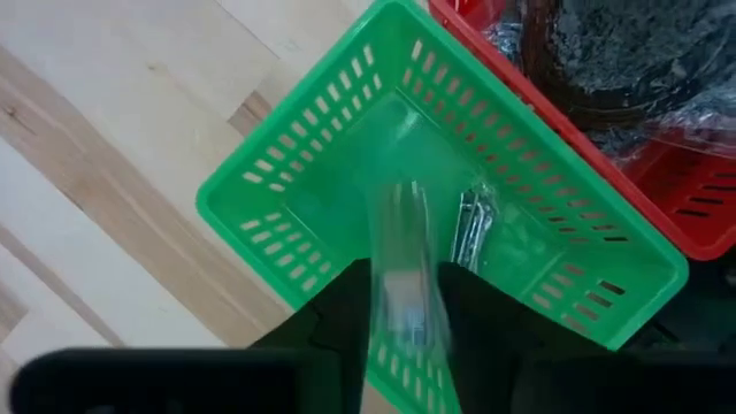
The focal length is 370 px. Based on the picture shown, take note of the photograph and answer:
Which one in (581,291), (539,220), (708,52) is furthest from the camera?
(539,220)

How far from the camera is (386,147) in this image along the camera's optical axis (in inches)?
7.57

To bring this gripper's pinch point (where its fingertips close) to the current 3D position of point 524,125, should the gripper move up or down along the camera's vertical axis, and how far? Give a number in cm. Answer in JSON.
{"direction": "up", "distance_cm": 4.9}

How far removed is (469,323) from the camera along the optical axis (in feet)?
0.254

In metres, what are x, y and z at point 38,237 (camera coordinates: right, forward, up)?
(-0.183, 0.204, -0.016)

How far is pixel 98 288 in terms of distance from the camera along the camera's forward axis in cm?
20.3

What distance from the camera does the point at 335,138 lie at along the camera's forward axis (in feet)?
0.615

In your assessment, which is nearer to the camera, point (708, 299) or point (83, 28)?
point (708, 299)

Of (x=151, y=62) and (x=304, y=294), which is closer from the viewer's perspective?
(x=304, y=294)

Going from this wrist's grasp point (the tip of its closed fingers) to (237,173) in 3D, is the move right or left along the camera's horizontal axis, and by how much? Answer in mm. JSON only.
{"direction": "left", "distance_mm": 61}

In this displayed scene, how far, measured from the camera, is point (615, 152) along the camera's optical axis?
173mm

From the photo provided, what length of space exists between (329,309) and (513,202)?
14.4 cm

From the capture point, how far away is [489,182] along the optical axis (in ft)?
0.621

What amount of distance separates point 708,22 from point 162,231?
0.252m

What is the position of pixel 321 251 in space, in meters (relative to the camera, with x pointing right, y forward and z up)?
(-0.025, 0.192, -0.022)

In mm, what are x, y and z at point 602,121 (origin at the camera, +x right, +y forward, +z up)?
(98, 156, 37)

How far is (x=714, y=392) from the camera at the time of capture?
0.036 metres

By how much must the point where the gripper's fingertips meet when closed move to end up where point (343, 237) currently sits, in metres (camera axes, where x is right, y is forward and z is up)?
(-0.024, 0.085, 0.004)

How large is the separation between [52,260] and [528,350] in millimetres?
247

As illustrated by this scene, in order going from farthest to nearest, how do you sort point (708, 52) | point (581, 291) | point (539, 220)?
point (539, 220), point (581, 291), point (708, 52)

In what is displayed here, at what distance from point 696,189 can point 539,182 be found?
0.212 ft

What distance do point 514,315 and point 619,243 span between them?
106 millimetres

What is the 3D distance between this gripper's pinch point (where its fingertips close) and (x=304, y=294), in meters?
0.052

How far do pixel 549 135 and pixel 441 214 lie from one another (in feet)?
0.232

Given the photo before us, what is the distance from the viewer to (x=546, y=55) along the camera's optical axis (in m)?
0.159

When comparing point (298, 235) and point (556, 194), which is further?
point (298, 235)

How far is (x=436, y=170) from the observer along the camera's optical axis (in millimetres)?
191
